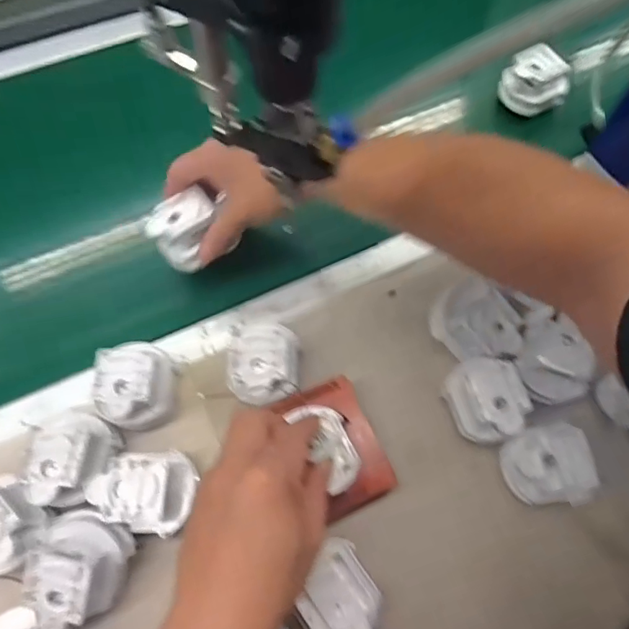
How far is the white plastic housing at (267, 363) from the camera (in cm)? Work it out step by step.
Endpoints: (263, 320), (263, 405)
Physical size ≈ 7.3 cm
Size in pixels = 405 - 320 = 85 px
Focal length ≈ 480 px
Depth = focal length · physical size / size in pixels = 480 · 7.3 / 85 = 41.2 cm
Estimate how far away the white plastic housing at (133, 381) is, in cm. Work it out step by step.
Endpoints: (133, 342), (133, 431)
Physical size ≈ 7.4 cm
Size in pixels = 431 - 342 = 89 px
Depth = focal length · physical size / size in pixels = 480 · 7.4 / 89 = 39.9 cm
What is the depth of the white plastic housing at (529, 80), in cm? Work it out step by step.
Endpoints: (535, 44), (535, 116)
Physical size ≈ 8.1 cm
Size in pixels = 116 - 44 = 72 px
Depth = focal length · physical size / size in pixels = 480 · 8.1 / 72 = 54.0 cm
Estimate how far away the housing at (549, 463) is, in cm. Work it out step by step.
Endpoints: (499, 463), (595, 463)
Physical size ≈ 7.6 cm
Size in pixels = 595 - 499 = 96 px
Depth = focal length · physical size / size in pixels = 480 · 7.6 / 96 = 38.0 cm
